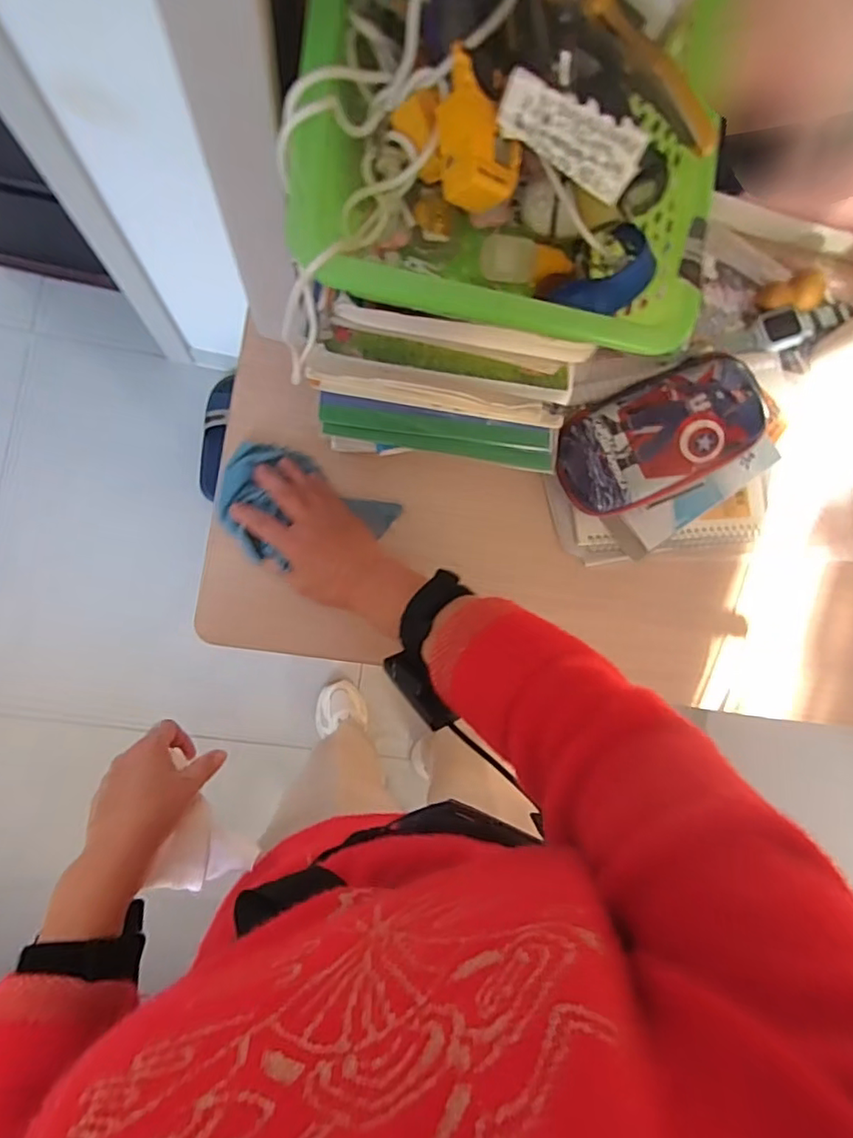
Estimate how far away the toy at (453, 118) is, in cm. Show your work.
Opposite edges: (458, 47), (480, 215)
Actual size ≈ 8.7 cm
Size in the image = √((480 − 458)² + (215 − 47)²) = 169 px
Focal length ≈ 580 px
Depth = focal length × actual size ÷ size in the image = 580 × 8.7 ÷ 169 = 29.9 cm
